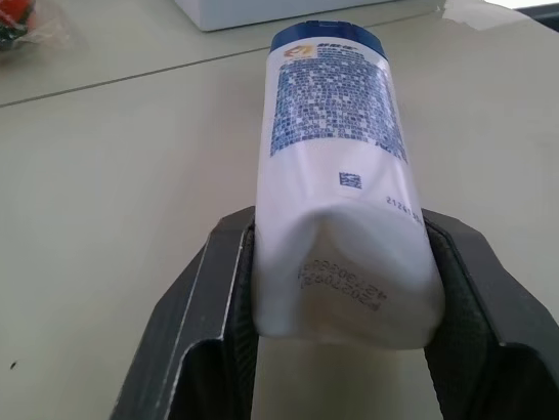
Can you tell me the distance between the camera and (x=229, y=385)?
0.062 meters

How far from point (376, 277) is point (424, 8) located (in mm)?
293

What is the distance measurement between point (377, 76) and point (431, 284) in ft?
0.215

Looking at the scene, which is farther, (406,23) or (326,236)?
(406,23)

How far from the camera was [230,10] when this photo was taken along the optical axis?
24.0 cm

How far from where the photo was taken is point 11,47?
0.205 meters

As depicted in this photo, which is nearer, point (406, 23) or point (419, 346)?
point (419, 346)

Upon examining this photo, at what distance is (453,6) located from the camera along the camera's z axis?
301 mm

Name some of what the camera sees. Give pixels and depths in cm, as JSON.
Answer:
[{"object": "white tube", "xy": [334, 168], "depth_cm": 7.3}]

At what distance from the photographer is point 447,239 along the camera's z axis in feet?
0.238

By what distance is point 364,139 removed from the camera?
3.24 inches

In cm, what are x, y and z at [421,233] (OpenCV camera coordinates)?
(2.5, 0.4, 7.1)

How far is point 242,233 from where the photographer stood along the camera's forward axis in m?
0.076

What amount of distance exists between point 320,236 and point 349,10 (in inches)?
10.18

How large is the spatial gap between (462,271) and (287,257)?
0.029 m

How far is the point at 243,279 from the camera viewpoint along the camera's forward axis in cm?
6.8

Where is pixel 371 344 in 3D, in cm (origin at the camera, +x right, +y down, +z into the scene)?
(1.7, 2.5, 7.5)
